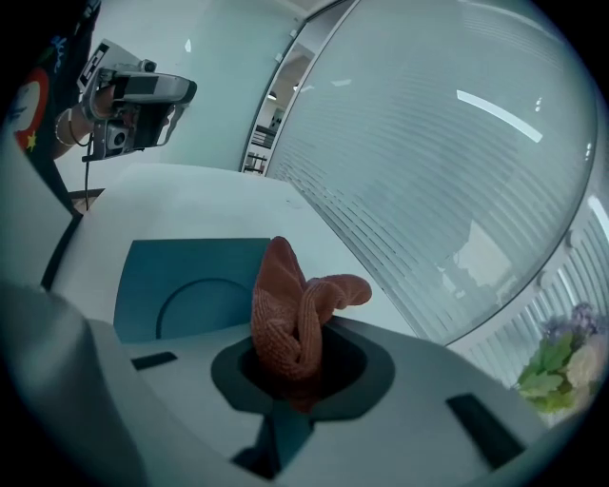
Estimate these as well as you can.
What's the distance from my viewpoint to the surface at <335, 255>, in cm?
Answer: 34.6 cm.
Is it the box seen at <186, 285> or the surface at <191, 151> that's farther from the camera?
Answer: The surface at <191, 151>.
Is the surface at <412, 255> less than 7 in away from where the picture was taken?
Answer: No.
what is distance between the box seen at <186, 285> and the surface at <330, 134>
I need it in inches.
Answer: 23.1 in.
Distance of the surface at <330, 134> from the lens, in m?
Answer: 0.449 m.
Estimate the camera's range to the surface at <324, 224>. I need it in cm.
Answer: 44.5 cm.
